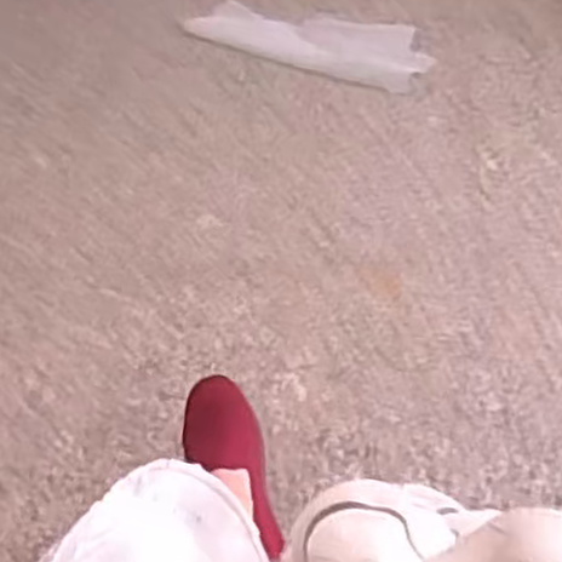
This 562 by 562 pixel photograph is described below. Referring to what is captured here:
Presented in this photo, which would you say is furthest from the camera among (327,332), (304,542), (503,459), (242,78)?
(242,78)

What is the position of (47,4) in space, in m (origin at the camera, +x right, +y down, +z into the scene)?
(-0.413, -0.490, 1.617)

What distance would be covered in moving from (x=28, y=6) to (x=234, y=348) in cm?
86.4

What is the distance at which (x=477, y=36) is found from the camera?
1.500 m

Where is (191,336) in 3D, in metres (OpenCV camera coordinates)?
(-0.109, 0.068, 1.116)

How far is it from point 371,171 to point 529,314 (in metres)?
0.314

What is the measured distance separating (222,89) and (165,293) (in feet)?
1.380

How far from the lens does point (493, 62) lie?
4.759ft

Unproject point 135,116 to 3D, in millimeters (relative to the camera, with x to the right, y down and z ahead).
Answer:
(-224, -252, 1403)

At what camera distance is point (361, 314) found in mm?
1125

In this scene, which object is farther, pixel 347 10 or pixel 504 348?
pixel 347 10

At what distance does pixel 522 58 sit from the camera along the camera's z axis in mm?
1449

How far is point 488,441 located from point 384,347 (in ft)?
0.548

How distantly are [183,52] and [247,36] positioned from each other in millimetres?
111

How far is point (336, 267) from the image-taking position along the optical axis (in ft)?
3.859

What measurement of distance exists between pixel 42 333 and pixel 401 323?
17.40 inches

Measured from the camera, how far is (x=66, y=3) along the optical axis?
1.617 meters

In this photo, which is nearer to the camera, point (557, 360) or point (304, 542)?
point (304, 542)

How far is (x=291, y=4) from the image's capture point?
159.4cm

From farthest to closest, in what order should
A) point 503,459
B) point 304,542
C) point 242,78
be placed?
point 242,78, point 503,459, point 304,542

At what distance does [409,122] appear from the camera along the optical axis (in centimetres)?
135.5

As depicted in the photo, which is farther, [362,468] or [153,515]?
[362,468]

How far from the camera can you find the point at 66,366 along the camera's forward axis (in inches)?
43.11
